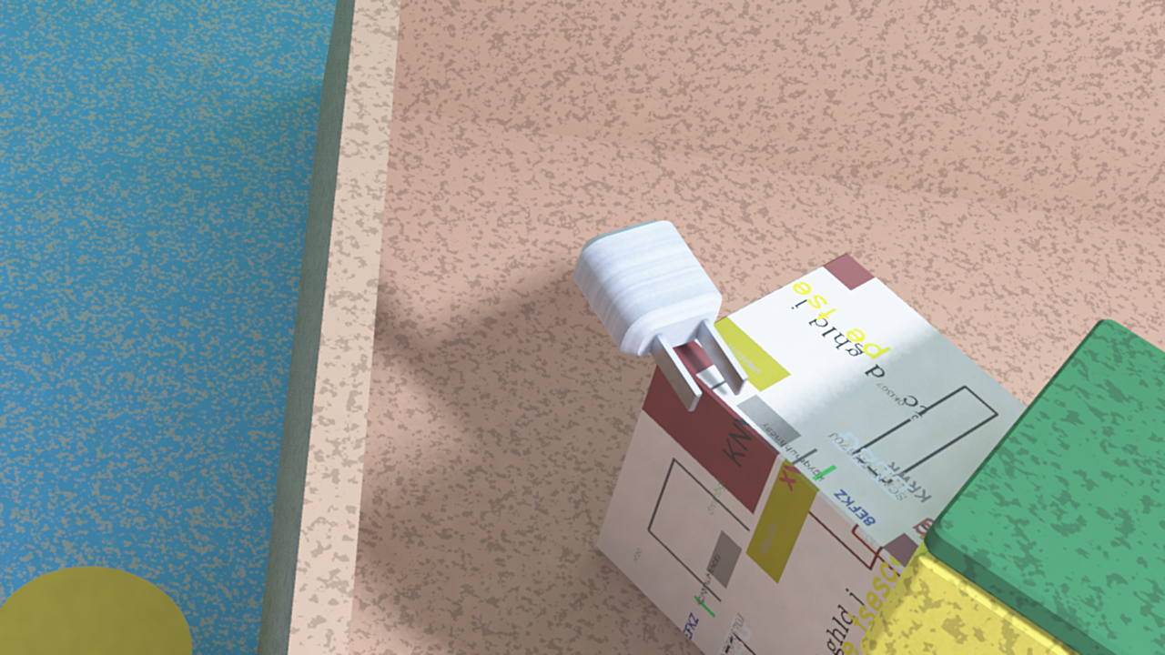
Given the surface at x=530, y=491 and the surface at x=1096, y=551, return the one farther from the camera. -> surface at x=530, y=491
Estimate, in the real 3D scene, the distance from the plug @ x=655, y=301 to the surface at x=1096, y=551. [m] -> 0.123
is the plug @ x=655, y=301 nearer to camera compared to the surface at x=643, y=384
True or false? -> True.
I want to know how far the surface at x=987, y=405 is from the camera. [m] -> 0.545
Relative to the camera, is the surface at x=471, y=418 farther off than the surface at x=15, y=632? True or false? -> True.
